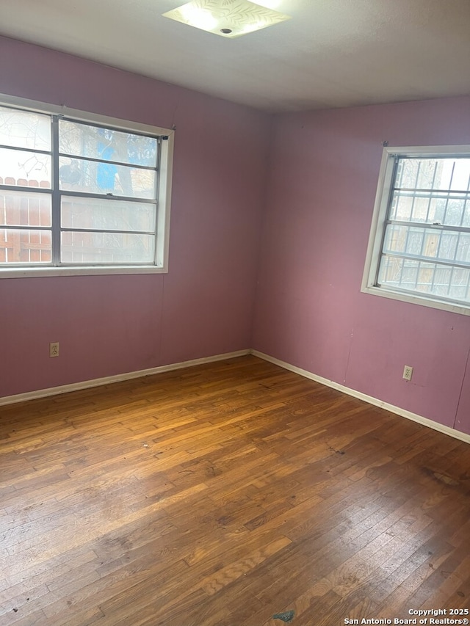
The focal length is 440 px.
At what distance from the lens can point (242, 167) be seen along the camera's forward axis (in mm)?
4328

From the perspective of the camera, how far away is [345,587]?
188 centimetres

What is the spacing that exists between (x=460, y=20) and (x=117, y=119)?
237 cm

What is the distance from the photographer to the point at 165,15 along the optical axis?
2107 mm

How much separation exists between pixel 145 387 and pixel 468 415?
2.58 m

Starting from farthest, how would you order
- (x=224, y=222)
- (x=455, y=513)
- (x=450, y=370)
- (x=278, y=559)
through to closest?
(x=224, y=222) > (x=450, y=370) > (x=455, y=513) > (x=278, y=559)

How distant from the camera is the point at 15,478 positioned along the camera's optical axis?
242 cm

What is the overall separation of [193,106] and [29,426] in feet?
9.47

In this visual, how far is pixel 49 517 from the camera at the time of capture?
2.15 metres

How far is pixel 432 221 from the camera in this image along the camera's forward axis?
3477mm

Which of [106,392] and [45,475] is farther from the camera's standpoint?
[106,392]

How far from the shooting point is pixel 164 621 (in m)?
1.66

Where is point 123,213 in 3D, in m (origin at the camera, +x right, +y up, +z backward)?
(-0.93, 0.83, -3.68)

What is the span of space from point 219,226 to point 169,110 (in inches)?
44.1

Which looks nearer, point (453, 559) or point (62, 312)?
point (453, 559)

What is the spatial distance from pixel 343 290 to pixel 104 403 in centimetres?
229

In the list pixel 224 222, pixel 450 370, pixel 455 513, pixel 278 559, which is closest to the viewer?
pixel 278 559

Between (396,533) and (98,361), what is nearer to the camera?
(396,533)

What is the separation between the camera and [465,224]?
3297mm

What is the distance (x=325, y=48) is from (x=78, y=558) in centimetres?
290

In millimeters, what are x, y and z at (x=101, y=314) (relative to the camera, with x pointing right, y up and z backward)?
(-1102, -12, -3629)

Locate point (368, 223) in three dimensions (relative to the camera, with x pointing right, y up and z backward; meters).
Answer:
(1.15, 0.77, -3.78)

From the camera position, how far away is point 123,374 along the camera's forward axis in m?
3.89
